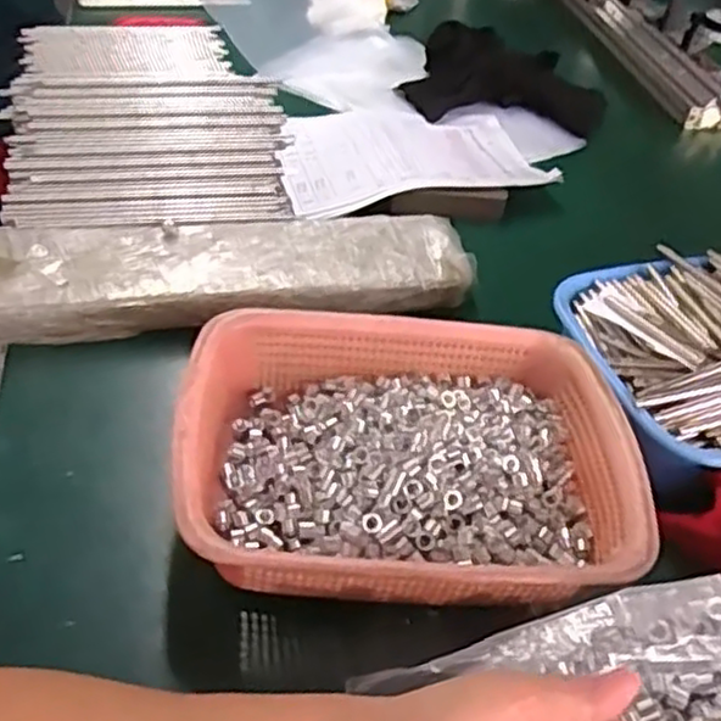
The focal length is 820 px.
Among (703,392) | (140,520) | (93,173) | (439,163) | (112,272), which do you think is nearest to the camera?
(140,520)

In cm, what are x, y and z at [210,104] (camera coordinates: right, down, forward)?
(-14.6, -24.9, 79.2)

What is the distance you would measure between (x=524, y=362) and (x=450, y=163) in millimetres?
333

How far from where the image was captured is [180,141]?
762 millimetres

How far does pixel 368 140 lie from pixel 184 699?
27.17 inches

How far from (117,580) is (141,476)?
0.262 ft

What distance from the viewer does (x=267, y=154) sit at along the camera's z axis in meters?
0.780

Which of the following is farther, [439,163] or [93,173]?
[439,163]

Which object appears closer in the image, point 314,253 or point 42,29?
point 314,253

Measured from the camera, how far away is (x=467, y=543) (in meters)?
0.522

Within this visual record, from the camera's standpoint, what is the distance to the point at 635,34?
1.211 m

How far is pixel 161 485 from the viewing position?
54.4 centimetres

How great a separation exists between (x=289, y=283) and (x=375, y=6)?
2.023ft

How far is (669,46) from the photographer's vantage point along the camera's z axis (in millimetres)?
1142

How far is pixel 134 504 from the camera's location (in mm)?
535

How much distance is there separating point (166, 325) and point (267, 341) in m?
0.113

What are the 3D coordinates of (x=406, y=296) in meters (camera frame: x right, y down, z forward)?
(0.039, -0.055, 0.711)

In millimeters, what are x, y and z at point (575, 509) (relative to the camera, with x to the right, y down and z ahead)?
(146, 102, 568)

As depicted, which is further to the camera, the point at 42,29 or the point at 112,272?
the point at 42,29

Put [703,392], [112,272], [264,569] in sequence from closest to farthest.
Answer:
1. [264,569]
2. [703,392]
3. [112,272]

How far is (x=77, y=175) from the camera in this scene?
721mm

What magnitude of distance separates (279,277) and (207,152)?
0.171m

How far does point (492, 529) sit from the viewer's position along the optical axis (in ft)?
1.738
